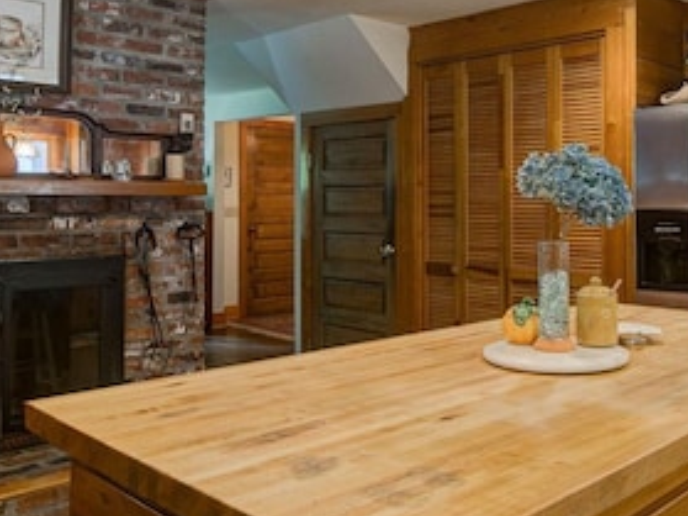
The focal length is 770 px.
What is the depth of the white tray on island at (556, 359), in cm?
159.1
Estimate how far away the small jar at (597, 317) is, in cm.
171.0
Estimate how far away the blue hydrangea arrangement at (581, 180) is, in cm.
172.5
